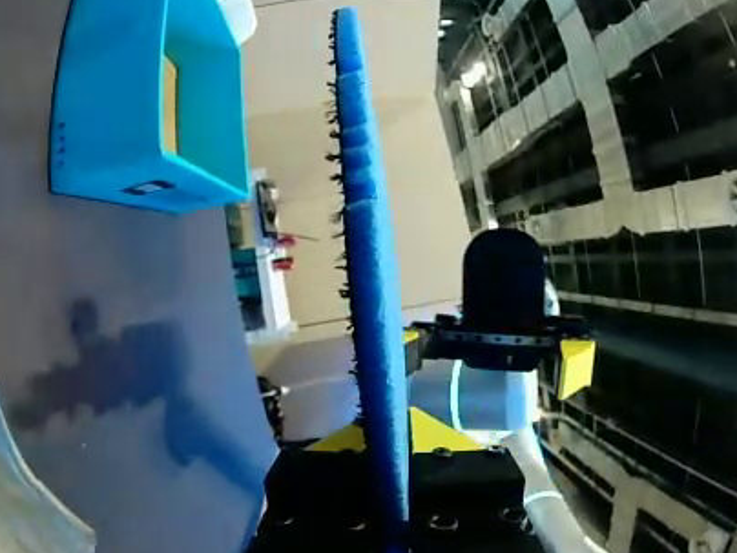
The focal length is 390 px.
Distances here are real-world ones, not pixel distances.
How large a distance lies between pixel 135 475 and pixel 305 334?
1951 millimetres

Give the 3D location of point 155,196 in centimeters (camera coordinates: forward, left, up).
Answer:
(44.1, 27.8, 10.1)

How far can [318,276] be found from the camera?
235.5 centimetres

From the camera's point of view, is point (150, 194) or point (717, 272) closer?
point (150, 194)

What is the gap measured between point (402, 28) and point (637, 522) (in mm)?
6591

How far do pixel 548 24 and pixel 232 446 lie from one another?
564.4cm

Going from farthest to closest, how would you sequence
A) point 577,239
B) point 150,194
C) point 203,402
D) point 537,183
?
point 537,183
point 577,239
point 203,402
point 150,194

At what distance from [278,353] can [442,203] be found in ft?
4.614

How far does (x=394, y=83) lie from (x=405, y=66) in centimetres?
14.4

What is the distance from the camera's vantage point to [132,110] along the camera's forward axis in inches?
10.95

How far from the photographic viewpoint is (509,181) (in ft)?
19.670

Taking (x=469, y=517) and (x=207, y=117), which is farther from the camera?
(x=207, y=117)

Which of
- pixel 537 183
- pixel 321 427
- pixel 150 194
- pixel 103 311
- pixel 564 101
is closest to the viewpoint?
pixel 103 311

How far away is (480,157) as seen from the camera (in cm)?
657.9

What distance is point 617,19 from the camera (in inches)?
113.75

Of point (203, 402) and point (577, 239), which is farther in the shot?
point (577, 239)

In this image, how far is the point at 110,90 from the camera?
0.900ft

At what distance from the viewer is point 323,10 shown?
1972 mm

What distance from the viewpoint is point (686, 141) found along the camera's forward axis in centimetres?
269.2

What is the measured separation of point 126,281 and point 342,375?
179.4 centimetres

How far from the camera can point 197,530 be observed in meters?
0.435

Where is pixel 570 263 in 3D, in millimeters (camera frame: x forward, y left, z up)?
(5135, -2956, 171)

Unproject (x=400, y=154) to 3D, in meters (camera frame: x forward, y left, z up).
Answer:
(2.494, -0.208, 0.819)
